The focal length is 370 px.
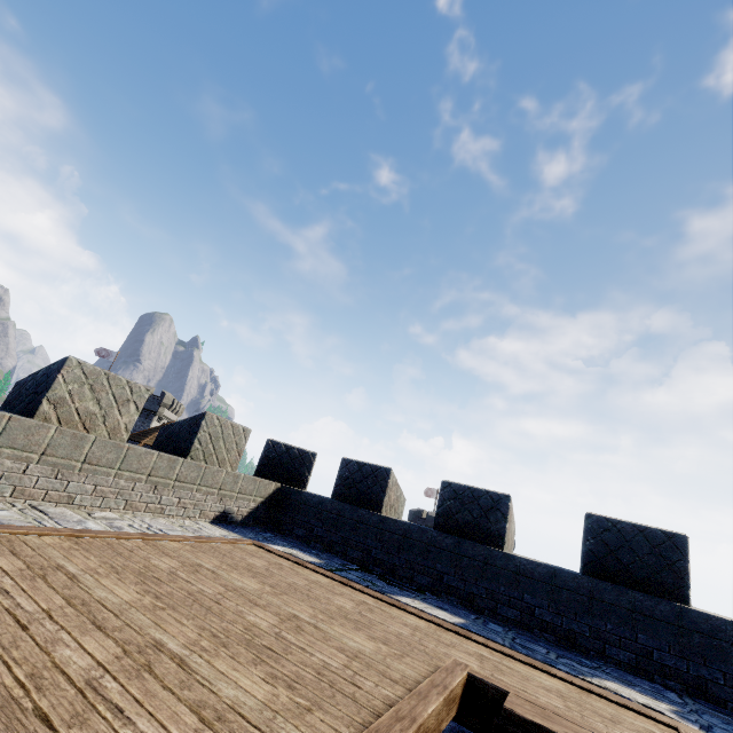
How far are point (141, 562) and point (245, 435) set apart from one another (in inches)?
176

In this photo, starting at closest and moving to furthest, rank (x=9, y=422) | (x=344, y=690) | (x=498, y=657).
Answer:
1. (x=344, y=690)
2. (x=498, y=657)
3. (x=9, y=422)

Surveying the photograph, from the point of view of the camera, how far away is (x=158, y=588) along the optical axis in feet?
10.9

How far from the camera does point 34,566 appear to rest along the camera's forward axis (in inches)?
120

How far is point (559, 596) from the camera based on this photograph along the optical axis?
5.75m

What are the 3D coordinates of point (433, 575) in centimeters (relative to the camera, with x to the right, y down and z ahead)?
(122, 380, 666)

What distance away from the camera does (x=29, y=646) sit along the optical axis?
2020 mm

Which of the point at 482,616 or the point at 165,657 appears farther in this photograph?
the point at 482,616

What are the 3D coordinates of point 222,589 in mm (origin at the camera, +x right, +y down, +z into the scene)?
(-1478, 2290, 3768)

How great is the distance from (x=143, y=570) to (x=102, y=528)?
1585 millimetres

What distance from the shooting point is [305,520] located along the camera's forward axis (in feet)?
27.2

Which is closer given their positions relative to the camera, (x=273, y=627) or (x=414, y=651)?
(x=273, y=627)

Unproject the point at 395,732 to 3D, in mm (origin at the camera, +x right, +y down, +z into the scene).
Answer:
(162, 2030, 2033)

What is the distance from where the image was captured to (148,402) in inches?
2020

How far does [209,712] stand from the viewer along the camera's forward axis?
1.90 metres

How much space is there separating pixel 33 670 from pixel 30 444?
4.09m

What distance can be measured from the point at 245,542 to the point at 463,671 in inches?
166

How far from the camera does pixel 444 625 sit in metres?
4.61

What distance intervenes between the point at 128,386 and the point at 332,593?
458cm

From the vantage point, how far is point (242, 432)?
820 cm

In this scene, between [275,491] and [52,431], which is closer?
[52,431]

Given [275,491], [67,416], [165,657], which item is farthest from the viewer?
[275,491]

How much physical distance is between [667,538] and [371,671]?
541cm
